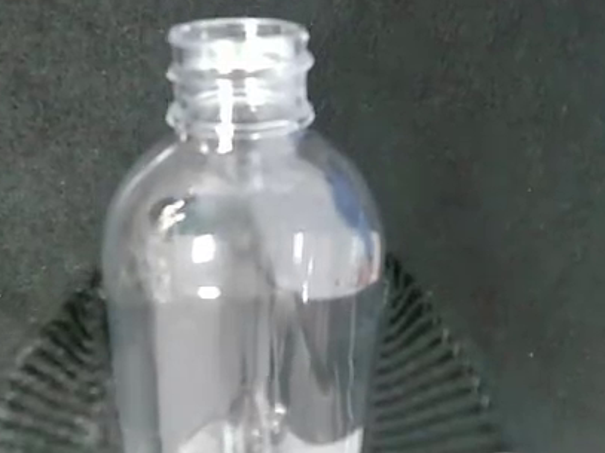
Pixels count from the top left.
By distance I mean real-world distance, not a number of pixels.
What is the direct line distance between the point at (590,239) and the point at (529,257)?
1.9 centimeters
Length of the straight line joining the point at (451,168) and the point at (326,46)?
5.0 centimeters
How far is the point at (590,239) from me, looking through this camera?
20.5 centimeters
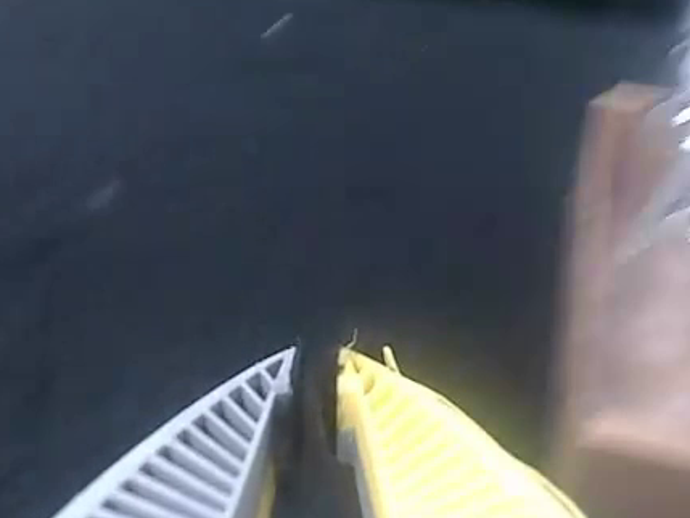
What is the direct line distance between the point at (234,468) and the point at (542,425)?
14.4 centimeters
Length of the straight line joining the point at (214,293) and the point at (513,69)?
19.3 centimeters
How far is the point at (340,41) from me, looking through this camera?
36.1 centimeters
